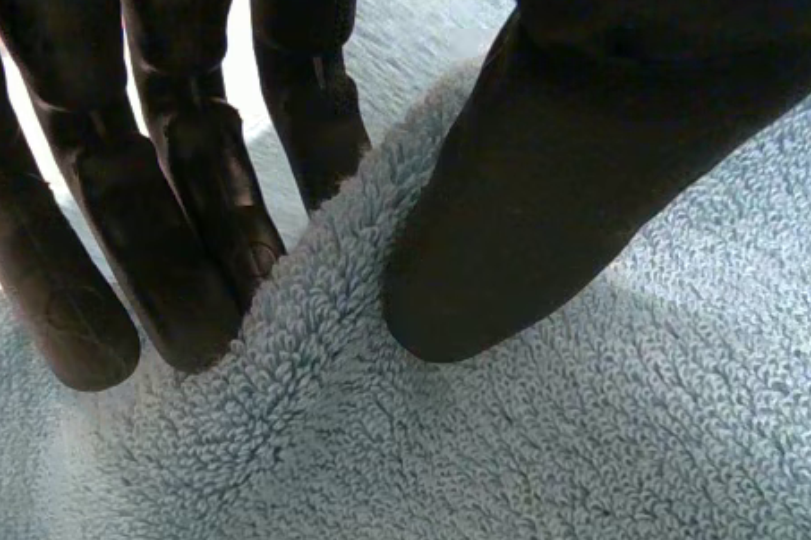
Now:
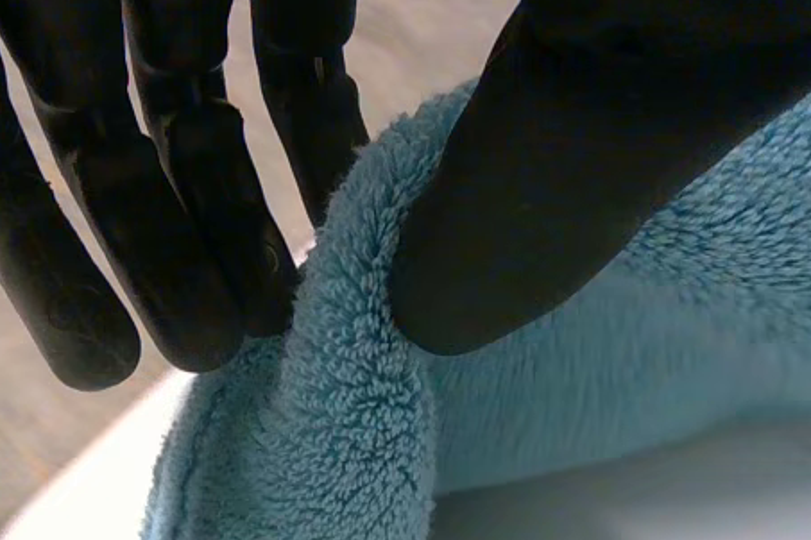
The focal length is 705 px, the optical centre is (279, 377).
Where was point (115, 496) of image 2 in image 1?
out of view
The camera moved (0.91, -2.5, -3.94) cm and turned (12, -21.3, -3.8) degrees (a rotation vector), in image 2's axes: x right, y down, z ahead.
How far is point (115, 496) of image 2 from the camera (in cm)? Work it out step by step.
Same point in image 1: out of view, so can't triangulate
Depth by eye ≈ 54.1 cm
